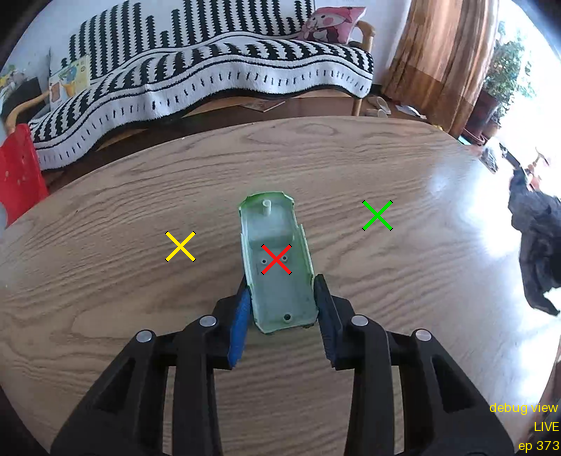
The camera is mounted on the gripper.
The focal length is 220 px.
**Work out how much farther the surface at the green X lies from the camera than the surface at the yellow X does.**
1.0 inches.

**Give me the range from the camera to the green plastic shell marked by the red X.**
4.6 inches.

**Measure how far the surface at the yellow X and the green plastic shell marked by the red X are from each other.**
3.0 inches.

